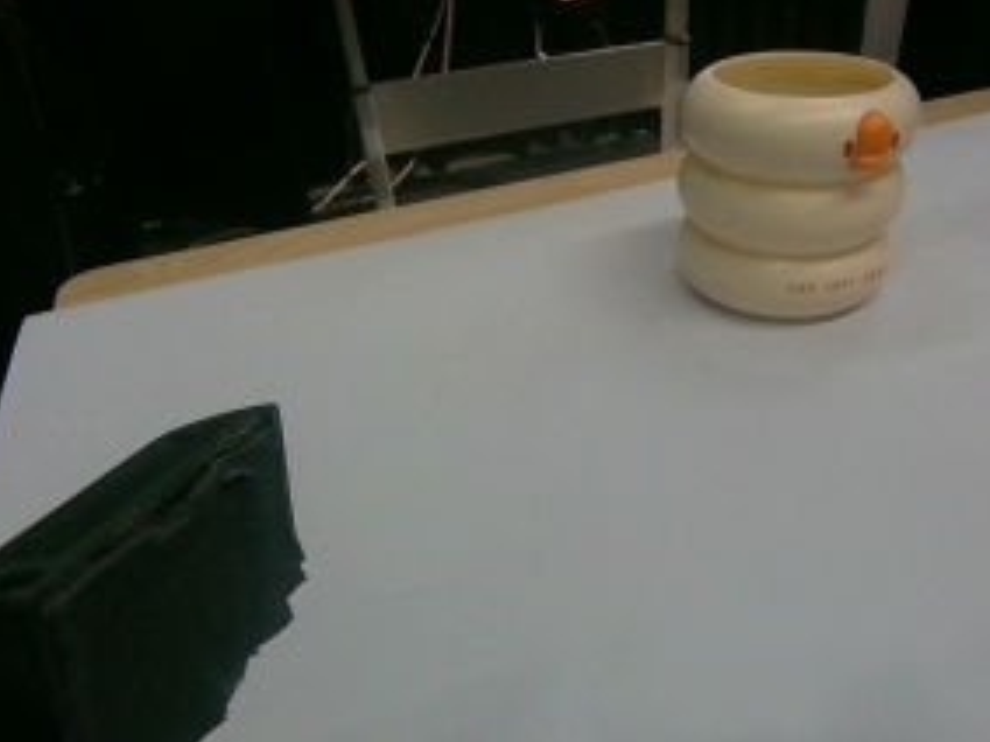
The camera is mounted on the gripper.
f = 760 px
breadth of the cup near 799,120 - 9.5 centimeters.
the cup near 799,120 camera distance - 29.8 centimeters.
